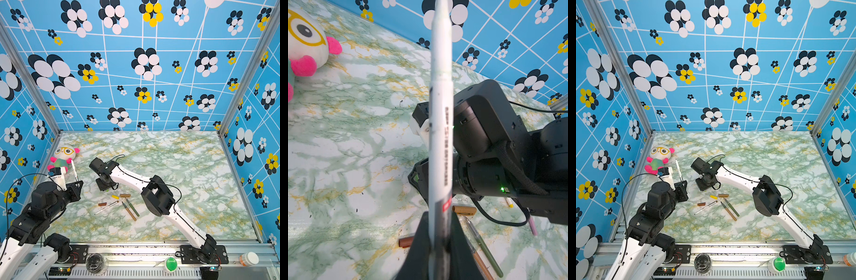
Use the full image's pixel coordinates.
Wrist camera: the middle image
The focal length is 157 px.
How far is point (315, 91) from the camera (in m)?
0.310
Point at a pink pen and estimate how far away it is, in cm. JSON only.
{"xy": [533, 226], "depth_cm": 40.0}
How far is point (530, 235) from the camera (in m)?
0.391
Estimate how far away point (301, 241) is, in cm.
21.1
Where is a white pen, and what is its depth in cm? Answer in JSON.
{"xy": [441, 121], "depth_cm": 6.7}
